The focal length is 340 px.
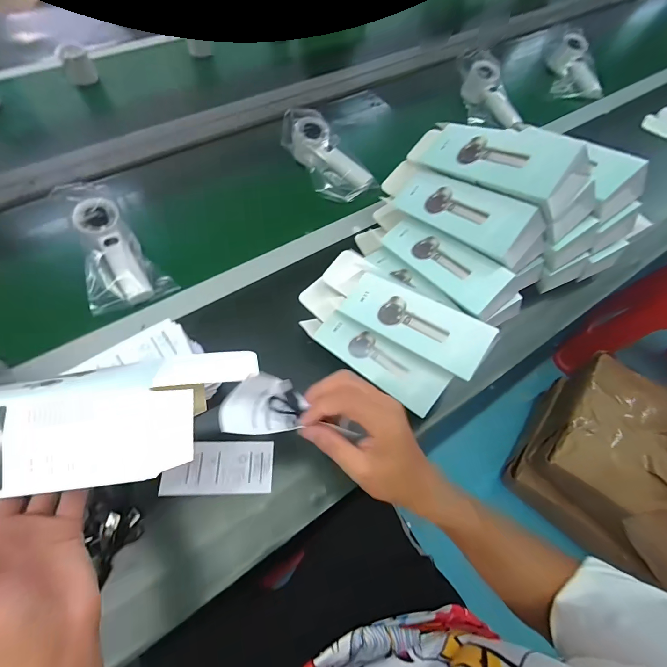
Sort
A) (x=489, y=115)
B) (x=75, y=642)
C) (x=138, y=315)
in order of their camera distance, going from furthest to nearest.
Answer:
(x=489, y=115), (x=138, y=315), (x=75, y=642)

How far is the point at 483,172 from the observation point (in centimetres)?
37.7

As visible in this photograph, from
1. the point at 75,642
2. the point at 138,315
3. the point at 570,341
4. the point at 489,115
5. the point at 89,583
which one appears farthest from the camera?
the point at 570,341

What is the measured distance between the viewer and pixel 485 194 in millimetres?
379

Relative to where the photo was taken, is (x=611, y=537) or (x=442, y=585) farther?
(x=611, y=537)

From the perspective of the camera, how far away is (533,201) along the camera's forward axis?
1.123 feet

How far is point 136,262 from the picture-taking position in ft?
1.56

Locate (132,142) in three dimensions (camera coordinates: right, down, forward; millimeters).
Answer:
(-385, -364, 655)

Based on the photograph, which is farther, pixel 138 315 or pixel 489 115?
pixel 489 115

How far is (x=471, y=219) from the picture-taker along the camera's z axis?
0.39 meters

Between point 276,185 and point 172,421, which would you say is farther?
point 276,185

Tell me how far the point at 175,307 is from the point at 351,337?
25.2cm

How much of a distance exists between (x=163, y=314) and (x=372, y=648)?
46.2 cm

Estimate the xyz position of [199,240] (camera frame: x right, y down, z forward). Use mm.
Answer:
(-315, -220, 807)

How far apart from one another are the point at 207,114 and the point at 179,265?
12.76 inches

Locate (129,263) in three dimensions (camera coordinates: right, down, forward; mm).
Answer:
(-277, -95, 465)

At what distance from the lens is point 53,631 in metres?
0.20

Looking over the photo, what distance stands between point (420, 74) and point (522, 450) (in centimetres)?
110.1

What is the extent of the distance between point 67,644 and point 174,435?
133 millimetres

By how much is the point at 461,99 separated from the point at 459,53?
0.09 m

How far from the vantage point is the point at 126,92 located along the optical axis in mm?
798

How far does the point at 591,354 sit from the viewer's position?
112.8 centimetres

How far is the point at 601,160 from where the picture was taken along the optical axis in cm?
41.6
